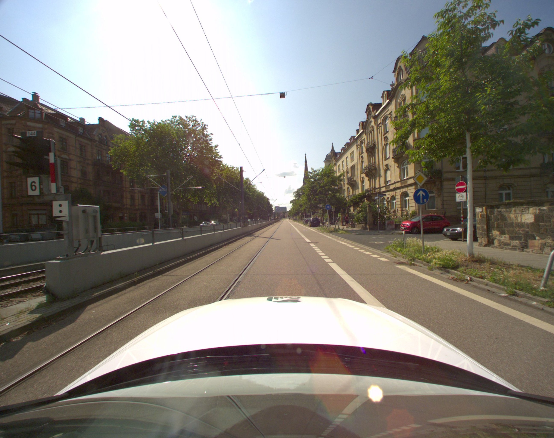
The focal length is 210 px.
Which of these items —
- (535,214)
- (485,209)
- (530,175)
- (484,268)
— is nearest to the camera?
(484,268)

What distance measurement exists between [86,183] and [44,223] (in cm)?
866

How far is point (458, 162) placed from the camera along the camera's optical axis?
6.26 m

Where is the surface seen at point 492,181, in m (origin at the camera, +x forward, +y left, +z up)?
(20.63, -21.02, 3.55)

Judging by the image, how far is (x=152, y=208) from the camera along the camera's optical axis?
49.0 metres

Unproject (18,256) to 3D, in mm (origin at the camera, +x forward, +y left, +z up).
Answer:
(9450, 11963, -1759)

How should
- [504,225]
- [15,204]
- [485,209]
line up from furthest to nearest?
[15,204] → [485,209] → [504,225]

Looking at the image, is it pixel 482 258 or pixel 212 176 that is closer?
pixel 482 258

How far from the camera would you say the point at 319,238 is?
1589 cm

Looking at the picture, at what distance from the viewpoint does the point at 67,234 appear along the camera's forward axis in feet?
99.9

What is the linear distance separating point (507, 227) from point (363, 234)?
1022 centimetres

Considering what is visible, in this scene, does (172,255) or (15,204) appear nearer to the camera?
(172,255)

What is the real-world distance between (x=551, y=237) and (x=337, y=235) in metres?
11.6

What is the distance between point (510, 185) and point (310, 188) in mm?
20047

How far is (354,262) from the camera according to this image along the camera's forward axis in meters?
6.93

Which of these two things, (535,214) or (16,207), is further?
(16,207)

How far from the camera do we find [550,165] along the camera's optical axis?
19756mm

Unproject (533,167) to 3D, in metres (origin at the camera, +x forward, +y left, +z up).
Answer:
(20.40, -24.87, 4.89)

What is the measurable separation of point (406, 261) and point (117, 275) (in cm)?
852

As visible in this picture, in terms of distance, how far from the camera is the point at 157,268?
6.24 m

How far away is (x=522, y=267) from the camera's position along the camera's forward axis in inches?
204

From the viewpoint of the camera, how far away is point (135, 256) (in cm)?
591

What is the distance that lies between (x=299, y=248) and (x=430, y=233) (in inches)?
488
